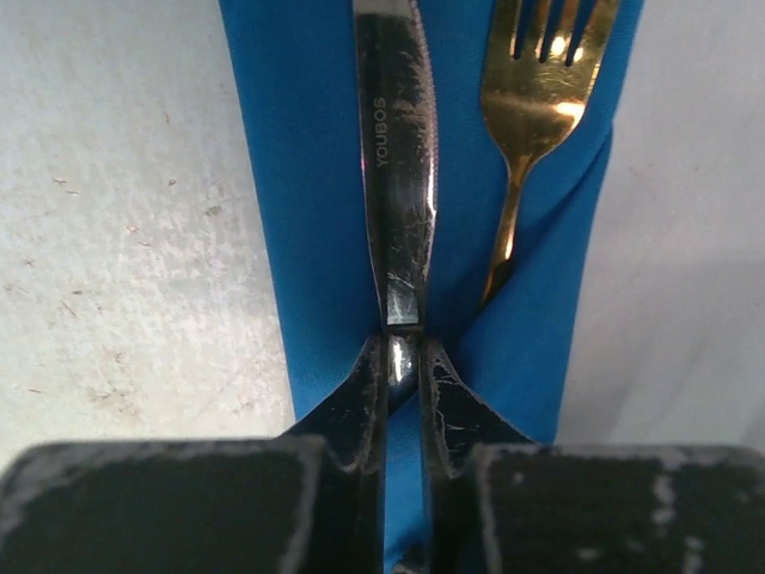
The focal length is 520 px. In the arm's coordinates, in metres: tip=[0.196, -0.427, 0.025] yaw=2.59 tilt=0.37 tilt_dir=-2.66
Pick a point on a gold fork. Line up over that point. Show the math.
Gold fork: pixel (540, 85)
Spot straight below the gripper: (401, 324)
Offset right in the image ≈ 0.032 m
Offset up in the image ≈ 0.072 m
Image right, in the arm's axes = (cos(yaw), sin(yaw)) = (cos(2.59), sin(2.59)) = (-0.852, 0.524)
Image up, in the arm's axes = (-sin(yaw), cos(yaw)) = (-0.524, -0.852)
Move = offset right × image right + offset up × image up = 0.032 × (-0.852, 0.524) + 0.072 × (-0.524, -0.852) = (-0.065, -0.045) m
Target = tip + move = (0.196, -0.427) + (-0.065, -0.045) = (0.131, -0.472) m
Length of the move = √((-0.065)² + (-0.045)²) = 0.079 m
Lined up before moving (within 0.02 m)? 0.079 ≥ 0.02, so no
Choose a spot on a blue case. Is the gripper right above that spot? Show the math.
Blue case: pixel (287, 179)
Spot straight below the gripper: (401, 324)
Offset right in the image ≈ -0.028 m
Offset up in the image ≈ 0.050 m
Image right, in the arm's axes = (cos(yaw), sin(yaw)) = (cos(2.59), sin(2.59)) = (-0.852, 0.524)
Image up, in the arm's axes = (-sin(yaw), cos(yaw)) = (-0.524, -0.852)
Move = offset right × image right + offset up × image up = -0.028 × (-0.852, 0.524) + 0.050 × (-0.524, -0.852) = (-0.002, -0.057) m
Target = tip + move = (0.196, -0.427) + (-0.002, -0.057) = (0.194, -0.484) m
Length of the move = √((-0.002)² + (-0.057)²) = 0.057 m
Lined up (within 0.02 m)? 0.057 ≥ 0.02, so no
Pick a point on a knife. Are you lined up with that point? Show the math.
Knife: pixel (396, 156)
Spot straight below the gripper: (401, 324)
Offset right in the image ≈ -0.003 m
Offset up in the image ≈ 0.059 m
Image right, in the arm's axes = (cos(yaw), sin(yaw)) = (cos(2.59), sin(2.59)) = (-0.852, 0.524)
Image up, in the arm's axes = (-sin(yaw), cos(yaw)) = (-0.524, -0.852)
Move = offset right × image right + offset up × image up = -0.003 × (-0.852, 0.524) + 0.059 × (-0.524, -0.852) = (-0.028, -0.052) m
Target = tip + move = (0.196, -0.427) + (-0.028, -0.052) = (0.168, -0.479) m
Length of the move = √((-0.028)² + (-0.052)²) = 0.059 m
Lined up (within 0.02 m)? 0.059 ≥ 0.02, so no
